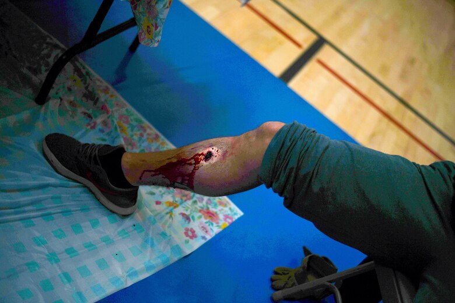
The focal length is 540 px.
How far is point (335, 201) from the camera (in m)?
1.10
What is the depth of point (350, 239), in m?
1.12
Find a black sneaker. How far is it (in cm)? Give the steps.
Pixel: (93, 169)
Edge pixels: (46, 136), (136, 204)
Span in the image = √((136 − 46)² + (204 − 136)²) = 113 px
Actual span ≈ 28.3 cm
Distance = focal length × actual span ÷ span in the image = 540 × 28.3 ÷ 113 = 135.2 cm
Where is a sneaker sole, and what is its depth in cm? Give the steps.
Pixel: (84, 183)
Edge pixels: (42, 151), (128, 214)
Span in the image = √((128 − 42)² + (214 − 151)²) = 107 px
Actual span ≈ 26.7 cm
Distance = focal length × actual span ÷ span in the image = 540 × 26.7 ÷ 107 = 134.7 cm
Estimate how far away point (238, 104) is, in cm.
192.6
